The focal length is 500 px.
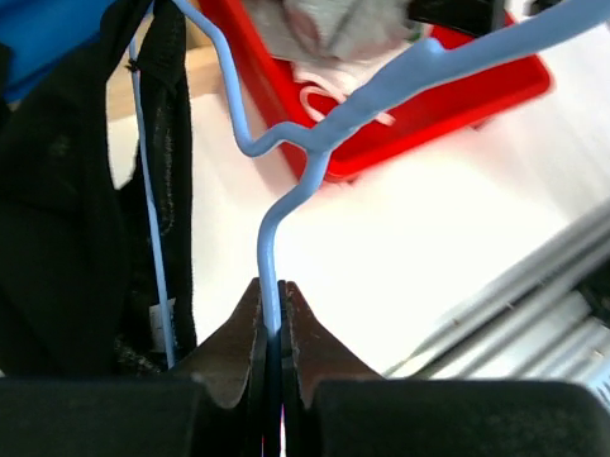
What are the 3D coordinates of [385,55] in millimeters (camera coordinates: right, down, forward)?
(78, -168, 478)

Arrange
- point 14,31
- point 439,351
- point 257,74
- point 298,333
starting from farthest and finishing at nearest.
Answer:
point 439,351
point 257,74
point 14,31
point 298,333

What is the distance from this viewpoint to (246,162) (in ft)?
1.466

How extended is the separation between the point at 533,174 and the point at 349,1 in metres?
0.294

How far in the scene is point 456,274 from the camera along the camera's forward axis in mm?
485

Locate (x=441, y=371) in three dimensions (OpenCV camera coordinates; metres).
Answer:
(0.121, 0.128, 0.447)

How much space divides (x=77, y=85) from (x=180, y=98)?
0.045m

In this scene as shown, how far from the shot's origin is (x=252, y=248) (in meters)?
0.423

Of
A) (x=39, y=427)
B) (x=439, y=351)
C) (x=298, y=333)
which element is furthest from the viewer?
(x=439, y=351)

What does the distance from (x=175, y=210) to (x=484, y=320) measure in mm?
368

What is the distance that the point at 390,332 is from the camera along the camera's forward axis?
443 millimetres

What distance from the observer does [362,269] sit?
453 millimetres

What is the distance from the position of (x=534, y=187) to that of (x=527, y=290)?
0.398ft

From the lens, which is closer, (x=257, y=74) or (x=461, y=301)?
(x=257, y=74)

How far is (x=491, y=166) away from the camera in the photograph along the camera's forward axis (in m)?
0.543

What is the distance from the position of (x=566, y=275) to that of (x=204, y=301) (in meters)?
0.380

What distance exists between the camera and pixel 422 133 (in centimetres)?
42.4

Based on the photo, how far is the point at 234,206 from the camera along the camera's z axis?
430mm

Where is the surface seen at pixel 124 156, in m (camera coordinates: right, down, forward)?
(-0.153, -0.061, 0.410)

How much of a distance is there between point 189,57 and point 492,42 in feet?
1.202

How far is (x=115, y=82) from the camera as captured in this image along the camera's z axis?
1.230 feet

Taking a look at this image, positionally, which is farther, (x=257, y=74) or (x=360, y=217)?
(x=360, y=217)
